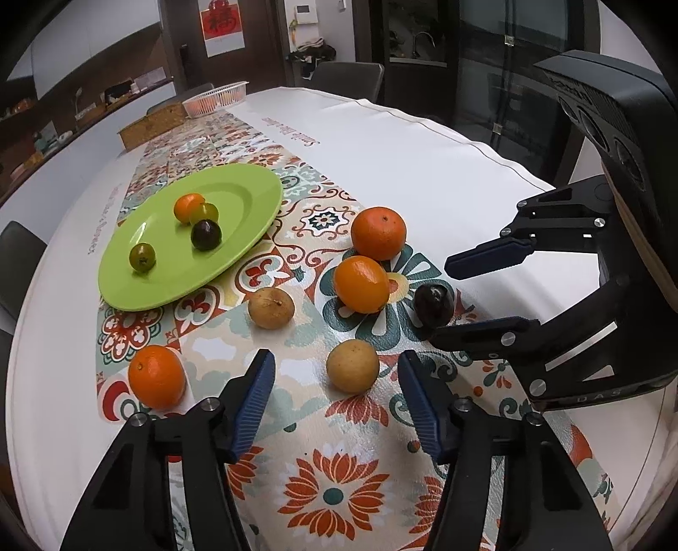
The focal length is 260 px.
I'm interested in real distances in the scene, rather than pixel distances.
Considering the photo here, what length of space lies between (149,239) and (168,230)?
28 millimetres

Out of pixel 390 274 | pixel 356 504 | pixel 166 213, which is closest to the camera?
pixel 356 504

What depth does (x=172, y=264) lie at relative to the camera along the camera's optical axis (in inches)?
8.06

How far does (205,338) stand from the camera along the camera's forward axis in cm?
16.3

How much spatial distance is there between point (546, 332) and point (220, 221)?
0.27 metres

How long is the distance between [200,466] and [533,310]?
0.22m

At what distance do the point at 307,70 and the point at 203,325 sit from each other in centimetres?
223.0

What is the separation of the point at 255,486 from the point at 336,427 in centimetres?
5.7

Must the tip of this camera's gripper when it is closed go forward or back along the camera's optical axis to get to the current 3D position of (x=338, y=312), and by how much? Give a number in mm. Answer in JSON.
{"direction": "forward", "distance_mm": 39}

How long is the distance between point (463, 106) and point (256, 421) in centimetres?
156.6

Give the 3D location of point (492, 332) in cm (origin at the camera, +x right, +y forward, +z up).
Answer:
(7.3, 10.5, -2.1)

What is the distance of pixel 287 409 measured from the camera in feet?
0.43

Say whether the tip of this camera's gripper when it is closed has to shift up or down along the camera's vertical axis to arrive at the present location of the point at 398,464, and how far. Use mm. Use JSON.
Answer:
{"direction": "down", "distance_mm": 56}

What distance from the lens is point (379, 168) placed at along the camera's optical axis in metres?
0.29

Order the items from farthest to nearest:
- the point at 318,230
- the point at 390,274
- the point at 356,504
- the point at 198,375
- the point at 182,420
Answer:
the point at 318,230 > the point at 390,274 > the point at 198,375 > the point at 356,504 > the point at 182,420

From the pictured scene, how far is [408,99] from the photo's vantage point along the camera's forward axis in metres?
1.73

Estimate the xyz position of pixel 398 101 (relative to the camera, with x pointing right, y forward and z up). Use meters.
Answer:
(0.518, 1.699, 1.539)

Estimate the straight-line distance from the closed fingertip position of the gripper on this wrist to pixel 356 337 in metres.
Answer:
0.03

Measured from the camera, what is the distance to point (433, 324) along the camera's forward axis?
0.482ft

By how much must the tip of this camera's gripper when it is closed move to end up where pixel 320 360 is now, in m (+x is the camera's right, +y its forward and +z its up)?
(-0.009, 0.020, -0.008)

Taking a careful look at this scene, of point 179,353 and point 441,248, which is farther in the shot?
point 441,248

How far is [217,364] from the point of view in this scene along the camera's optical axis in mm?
150

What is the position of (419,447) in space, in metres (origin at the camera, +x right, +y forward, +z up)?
(0.044, 0.114, -0.084)

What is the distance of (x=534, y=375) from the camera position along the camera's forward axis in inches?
3.04

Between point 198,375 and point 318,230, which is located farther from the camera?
point 318,230

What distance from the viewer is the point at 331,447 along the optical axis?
4.65 inches

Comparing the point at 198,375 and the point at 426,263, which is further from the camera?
the point at 426,263
